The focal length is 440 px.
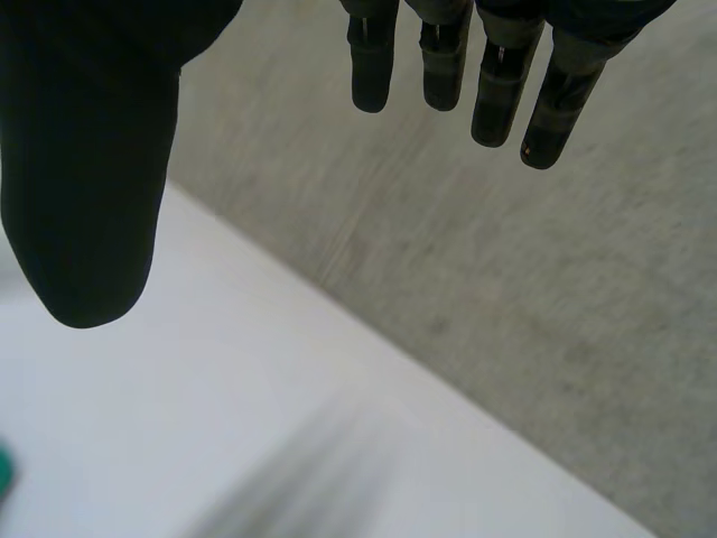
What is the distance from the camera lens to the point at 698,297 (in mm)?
559

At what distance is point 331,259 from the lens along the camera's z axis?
0.76 metres

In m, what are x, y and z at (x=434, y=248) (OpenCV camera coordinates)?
(0.124, -0.027, 0.689)

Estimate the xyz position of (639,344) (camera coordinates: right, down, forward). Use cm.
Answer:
(38.6, 10.7, 59.3)

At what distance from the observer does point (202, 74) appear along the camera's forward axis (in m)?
0.82

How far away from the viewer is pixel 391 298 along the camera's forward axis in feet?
2.38

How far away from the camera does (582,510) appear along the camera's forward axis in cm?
57.0

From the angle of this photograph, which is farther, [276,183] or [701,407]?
[276,183]

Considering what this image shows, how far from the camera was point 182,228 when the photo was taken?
74.5 centimetres

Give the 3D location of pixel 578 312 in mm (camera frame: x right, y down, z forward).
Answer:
(315, 66, 618)

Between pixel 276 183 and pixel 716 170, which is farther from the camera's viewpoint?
pixel 276 183

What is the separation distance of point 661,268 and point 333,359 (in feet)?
1.48

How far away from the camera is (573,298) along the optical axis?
61.8 cm

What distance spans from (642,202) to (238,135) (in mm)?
652

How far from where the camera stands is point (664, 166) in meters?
0.56

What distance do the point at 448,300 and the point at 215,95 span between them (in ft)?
1.84

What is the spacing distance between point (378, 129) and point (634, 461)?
2.010 feet

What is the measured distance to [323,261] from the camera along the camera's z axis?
76.8 cm

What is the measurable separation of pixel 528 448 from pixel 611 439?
114 mm

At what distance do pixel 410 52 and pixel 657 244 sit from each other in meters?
0.44
